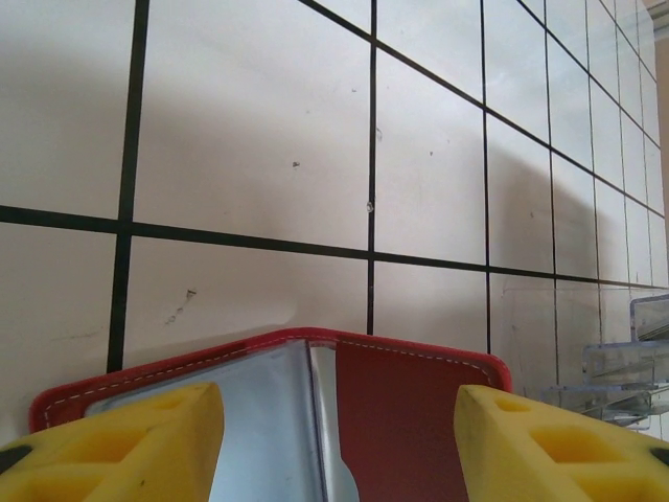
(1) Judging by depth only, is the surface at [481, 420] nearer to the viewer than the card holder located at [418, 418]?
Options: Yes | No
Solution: Yes
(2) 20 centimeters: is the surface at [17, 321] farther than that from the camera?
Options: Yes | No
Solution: No
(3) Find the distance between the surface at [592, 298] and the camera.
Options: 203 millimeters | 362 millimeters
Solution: 362 millimeters
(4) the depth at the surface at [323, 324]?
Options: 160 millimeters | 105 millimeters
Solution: 160 millimeters
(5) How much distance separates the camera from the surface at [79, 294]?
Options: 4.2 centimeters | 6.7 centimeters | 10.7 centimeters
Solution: 10.7 centimeters
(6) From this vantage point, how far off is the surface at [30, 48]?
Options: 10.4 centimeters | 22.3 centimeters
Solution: 10.4 centimeters
